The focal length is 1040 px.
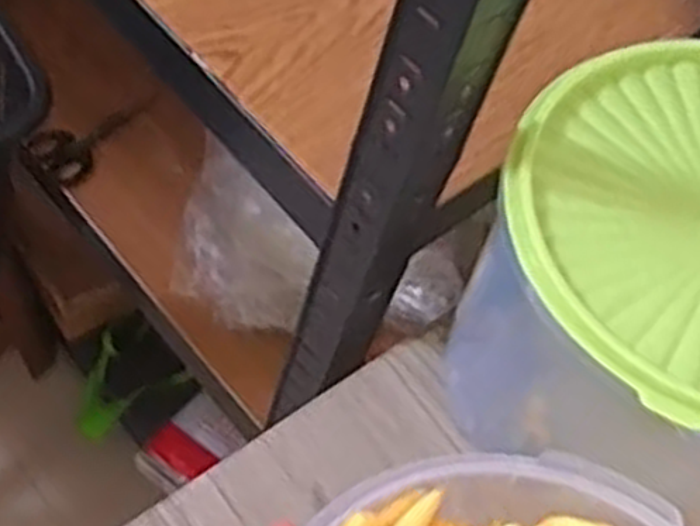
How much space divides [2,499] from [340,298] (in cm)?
99.3

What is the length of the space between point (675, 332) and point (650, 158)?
98 mm

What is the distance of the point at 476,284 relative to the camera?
2.106ft

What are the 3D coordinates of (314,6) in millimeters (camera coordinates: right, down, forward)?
(-26, -165, 681)

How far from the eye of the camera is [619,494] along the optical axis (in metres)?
0.43

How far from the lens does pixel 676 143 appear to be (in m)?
0.55

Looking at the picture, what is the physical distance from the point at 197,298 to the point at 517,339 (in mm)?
375

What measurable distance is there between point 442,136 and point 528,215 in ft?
0.19

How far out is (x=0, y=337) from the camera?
132.2 centimetres

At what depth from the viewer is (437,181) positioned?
0.57 meters

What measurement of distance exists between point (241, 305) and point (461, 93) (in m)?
0.50

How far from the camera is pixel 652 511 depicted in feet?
1.43

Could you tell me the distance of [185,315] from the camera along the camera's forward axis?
0.94 meters

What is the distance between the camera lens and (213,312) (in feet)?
3.11

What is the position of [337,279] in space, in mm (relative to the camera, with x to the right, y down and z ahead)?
(-11, 11, 655)

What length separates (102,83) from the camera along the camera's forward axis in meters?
1.08

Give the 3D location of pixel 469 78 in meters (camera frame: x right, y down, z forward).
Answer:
(0.050, -0.081, 0.481)
